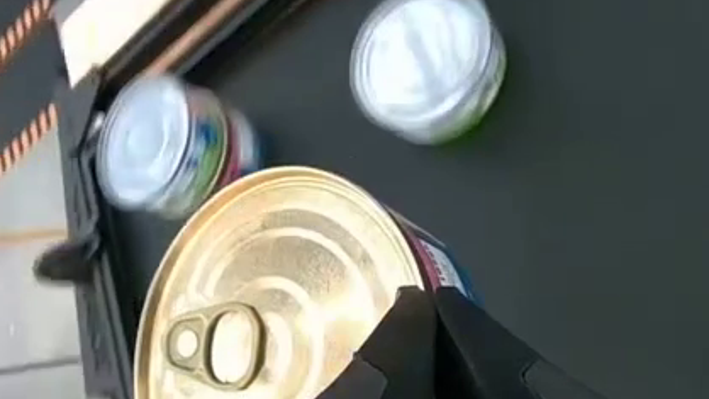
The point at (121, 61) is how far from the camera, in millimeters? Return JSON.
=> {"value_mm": 479}
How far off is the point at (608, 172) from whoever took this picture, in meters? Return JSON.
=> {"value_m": 0.269}
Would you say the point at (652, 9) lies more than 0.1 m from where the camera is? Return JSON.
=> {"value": true}
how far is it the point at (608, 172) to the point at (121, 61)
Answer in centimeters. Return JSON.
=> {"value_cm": 39.9}
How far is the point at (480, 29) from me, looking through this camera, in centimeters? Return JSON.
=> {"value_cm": 28.8}
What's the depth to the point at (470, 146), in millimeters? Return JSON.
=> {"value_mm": 311}
